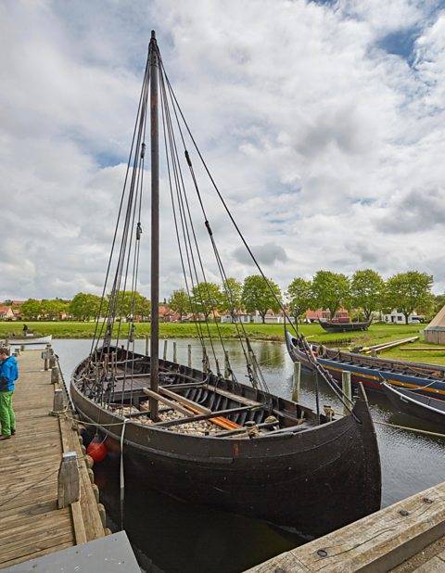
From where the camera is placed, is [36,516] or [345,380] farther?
[345,380]

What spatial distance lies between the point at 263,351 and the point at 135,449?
3364 cm

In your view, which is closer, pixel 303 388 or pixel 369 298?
pixel 303 388

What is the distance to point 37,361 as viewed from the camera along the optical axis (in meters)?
22.5

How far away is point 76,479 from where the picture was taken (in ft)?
17.0

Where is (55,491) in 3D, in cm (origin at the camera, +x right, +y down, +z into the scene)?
(-282, 347, 569)

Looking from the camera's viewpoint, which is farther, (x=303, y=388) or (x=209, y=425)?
(x=303, y=388)

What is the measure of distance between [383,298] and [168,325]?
4579 cm

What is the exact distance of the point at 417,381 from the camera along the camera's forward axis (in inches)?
605

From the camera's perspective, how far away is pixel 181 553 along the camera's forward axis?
21.2 feet

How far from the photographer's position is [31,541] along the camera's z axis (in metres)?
4.41

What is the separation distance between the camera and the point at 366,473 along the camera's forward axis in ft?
21.4

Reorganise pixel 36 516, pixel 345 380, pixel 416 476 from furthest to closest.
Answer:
pixel 345 380, pixel 416 476, pixel 36 516

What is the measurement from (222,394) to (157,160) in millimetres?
7459

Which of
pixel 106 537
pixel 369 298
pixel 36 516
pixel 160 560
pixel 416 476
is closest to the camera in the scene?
pixel 106 537

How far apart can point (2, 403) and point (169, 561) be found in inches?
197

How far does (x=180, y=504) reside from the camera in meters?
7.21

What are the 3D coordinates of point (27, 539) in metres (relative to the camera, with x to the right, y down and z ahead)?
(-2.57, 3.33, 4.45)

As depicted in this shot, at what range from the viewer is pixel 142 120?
12.2 metres

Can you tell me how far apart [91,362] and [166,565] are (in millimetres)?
9983

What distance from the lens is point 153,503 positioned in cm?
763

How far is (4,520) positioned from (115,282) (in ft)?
26.8

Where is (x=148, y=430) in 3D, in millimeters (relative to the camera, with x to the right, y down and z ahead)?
(-1583, 3096, 7242)
